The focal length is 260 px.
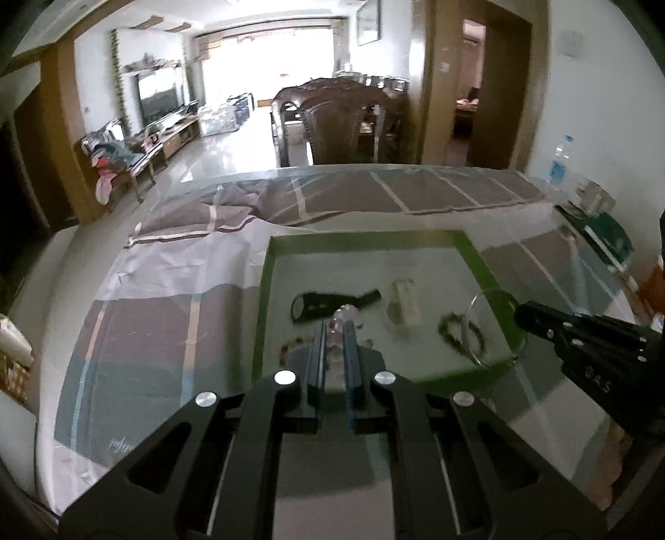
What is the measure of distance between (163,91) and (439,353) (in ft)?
16.84

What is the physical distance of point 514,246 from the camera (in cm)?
42.6

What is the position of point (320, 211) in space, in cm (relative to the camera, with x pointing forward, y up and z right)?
(49.6, 10.2, -2.3)

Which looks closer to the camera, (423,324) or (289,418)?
(289,418)

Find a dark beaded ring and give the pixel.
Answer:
(455, 332)

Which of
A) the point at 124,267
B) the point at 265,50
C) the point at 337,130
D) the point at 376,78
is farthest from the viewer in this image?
the point at 265,50

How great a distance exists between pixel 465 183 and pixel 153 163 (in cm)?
365.5

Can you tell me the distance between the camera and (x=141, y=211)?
2.06 meters

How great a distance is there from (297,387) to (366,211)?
0.45 meters

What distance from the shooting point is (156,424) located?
0.652 ft

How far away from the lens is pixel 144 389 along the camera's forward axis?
228mm

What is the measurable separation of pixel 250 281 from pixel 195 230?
20.3cm

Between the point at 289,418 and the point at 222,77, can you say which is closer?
the point at 289,418

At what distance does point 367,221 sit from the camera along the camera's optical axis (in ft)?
1.55

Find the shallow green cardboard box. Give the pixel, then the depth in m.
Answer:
[261,307], 0.256 m

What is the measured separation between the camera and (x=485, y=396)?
23.1 cm

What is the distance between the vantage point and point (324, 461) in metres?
0.19

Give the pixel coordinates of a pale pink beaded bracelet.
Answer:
(341, 316)

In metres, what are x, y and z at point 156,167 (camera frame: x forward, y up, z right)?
(2.732, 1.323, -2.434)

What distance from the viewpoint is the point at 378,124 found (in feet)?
2.86
